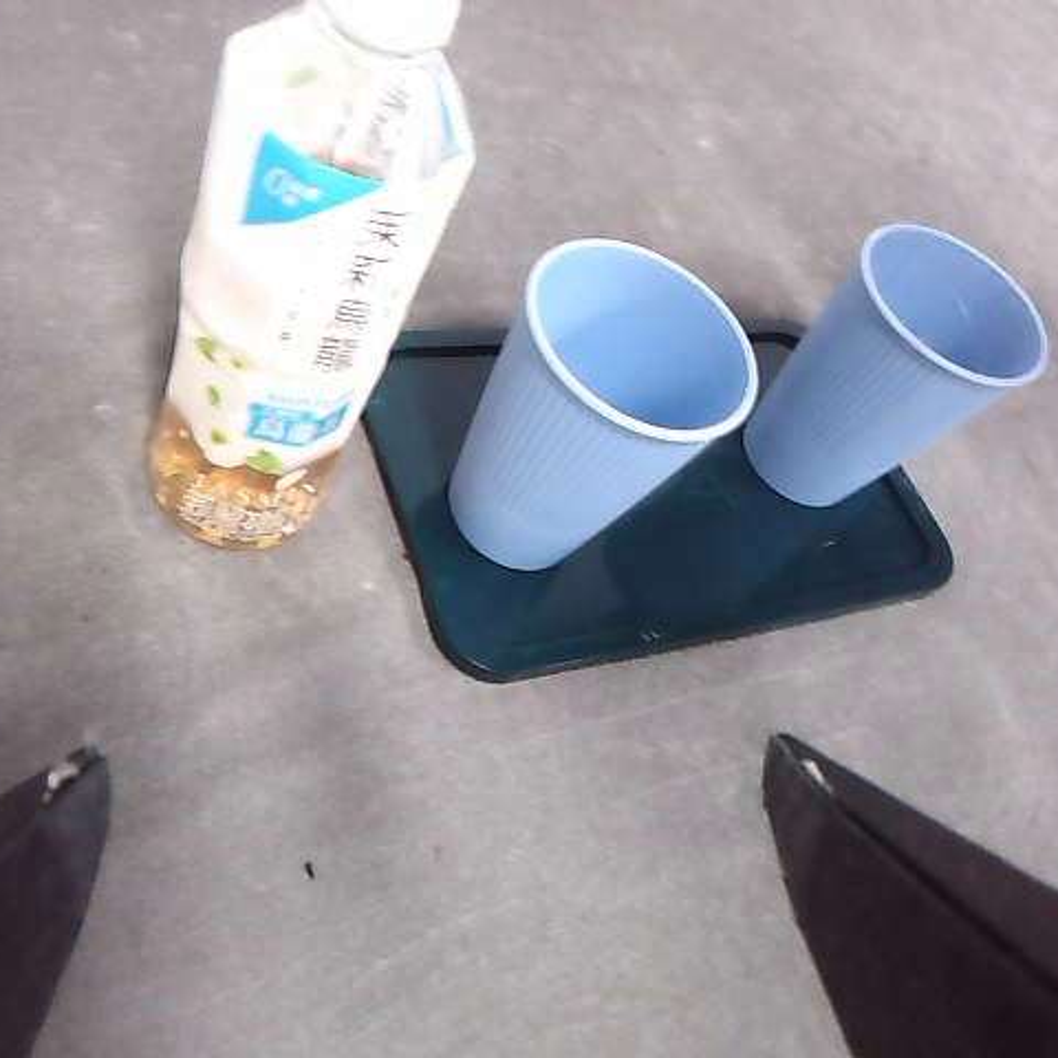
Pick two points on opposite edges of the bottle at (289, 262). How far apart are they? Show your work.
Real span ≈ 6.2 cm
Edge pixels: (185, 242), (414, 288)
Span in pixels = √((414 - 185)² + (288 - 242)²) = 234 px
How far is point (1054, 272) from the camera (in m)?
0.651
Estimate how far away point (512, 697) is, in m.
0.366
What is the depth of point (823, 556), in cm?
44.6
